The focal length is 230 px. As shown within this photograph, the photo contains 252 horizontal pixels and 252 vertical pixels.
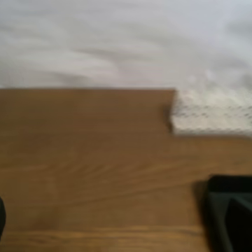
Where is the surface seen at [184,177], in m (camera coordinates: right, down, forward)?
(0.107, 0.095, 0.423)

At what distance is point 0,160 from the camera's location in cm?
42.1

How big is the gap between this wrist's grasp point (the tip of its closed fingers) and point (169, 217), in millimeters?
297

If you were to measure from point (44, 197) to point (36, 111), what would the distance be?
241mm

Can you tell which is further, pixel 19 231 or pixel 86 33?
pixel 86 33

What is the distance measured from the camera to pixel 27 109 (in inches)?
21.15

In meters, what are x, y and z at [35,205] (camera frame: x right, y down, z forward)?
(-0.146, 0.129, 0.360)

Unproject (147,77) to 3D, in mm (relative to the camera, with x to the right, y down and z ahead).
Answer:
(57, -129, 615)

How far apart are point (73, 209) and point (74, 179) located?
5.8cm

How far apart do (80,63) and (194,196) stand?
0.406 meters

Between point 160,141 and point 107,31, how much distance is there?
28.1 cm

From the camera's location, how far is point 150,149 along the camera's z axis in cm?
46.9

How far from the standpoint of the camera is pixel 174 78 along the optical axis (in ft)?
2.043

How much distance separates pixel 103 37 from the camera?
1.749ft

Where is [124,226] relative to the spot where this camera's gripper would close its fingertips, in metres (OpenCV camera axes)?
(0.002, 0.118, 0.250)

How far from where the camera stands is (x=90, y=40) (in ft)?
1.752

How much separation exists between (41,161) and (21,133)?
9.7 cm

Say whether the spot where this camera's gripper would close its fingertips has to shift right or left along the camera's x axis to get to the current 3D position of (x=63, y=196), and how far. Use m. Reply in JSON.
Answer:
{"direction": "left", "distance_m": 0.099}

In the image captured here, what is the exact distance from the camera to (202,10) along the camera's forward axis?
0.512 m

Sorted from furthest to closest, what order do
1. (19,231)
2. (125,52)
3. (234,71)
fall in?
(234,71) > (125,52) > (19,231)

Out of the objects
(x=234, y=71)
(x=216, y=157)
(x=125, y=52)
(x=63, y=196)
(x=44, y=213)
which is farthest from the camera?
(x=234, y=71)

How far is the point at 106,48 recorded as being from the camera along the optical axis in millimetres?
553

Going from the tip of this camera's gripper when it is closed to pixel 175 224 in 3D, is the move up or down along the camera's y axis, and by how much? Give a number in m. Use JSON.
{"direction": "down", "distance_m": 0.117}

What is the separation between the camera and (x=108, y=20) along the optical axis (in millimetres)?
507

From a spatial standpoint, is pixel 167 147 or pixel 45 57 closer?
pixel 167 147

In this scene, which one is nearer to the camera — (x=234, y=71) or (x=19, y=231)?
(x=19, y=231)
